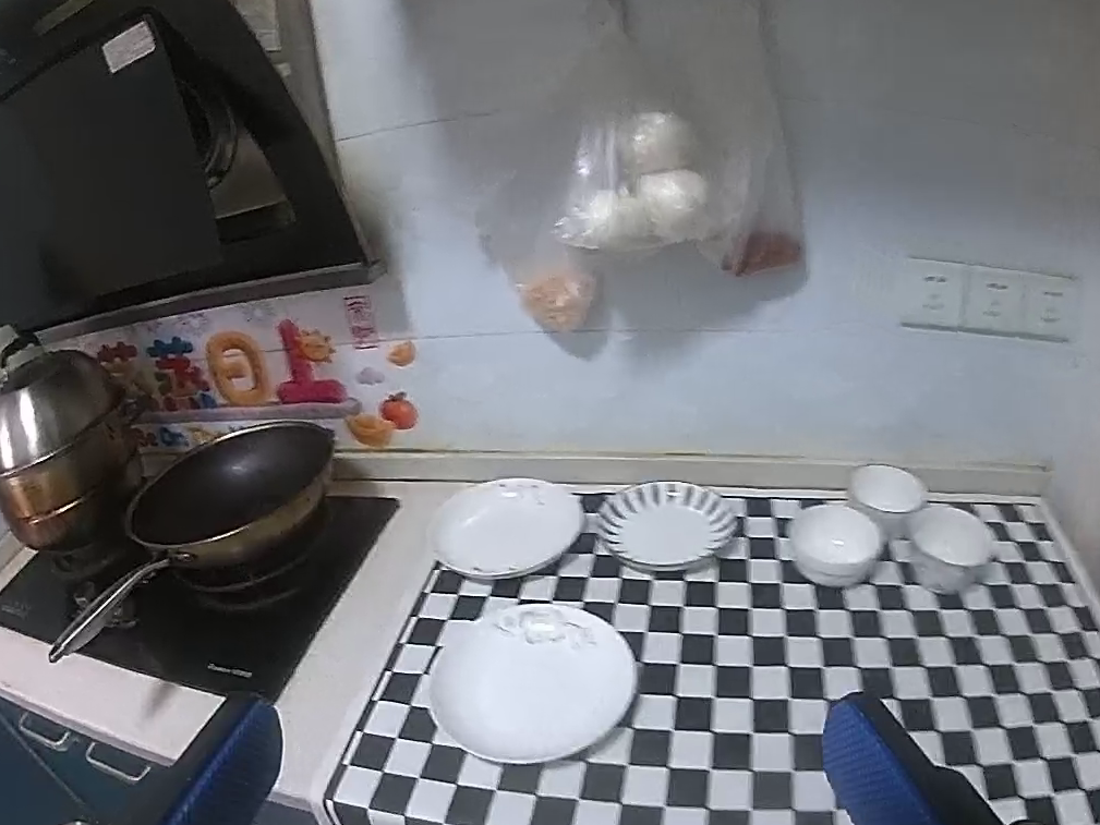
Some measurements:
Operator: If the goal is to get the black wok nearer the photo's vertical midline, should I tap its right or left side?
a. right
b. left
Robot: b
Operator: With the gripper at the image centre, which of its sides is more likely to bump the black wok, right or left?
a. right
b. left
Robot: b
